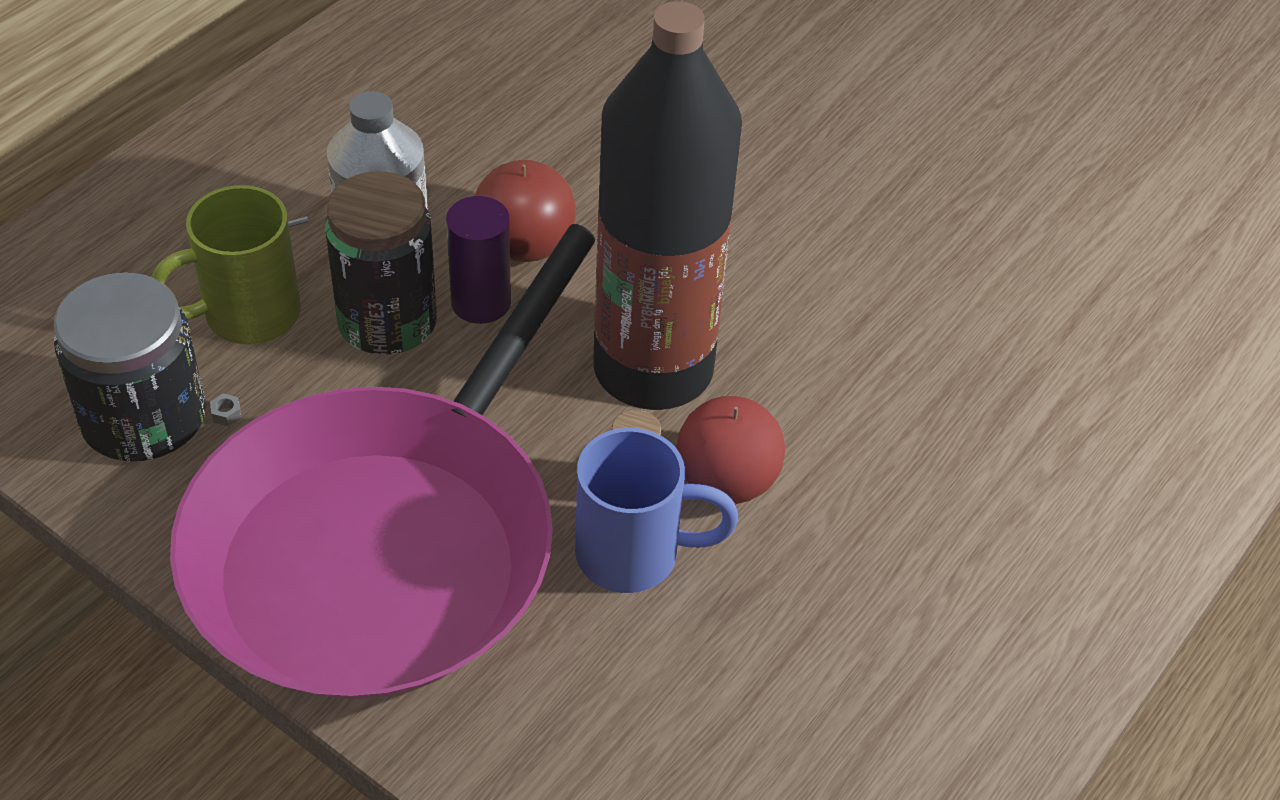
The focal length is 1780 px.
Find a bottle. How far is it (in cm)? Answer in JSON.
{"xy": [664, 218], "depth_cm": 111.6}
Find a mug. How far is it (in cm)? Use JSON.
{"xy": [642, 534], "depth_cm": 111.1}
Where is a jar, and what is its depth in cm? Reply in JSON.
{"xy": [381, 262], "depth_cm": 120.3}
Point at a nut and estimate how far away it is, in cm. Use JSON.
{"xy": [222, 404], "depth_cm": 124.0}
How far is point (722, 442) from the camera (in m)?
1.162
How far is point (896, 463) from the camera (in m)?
1.238
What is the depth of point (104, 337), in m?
1.141
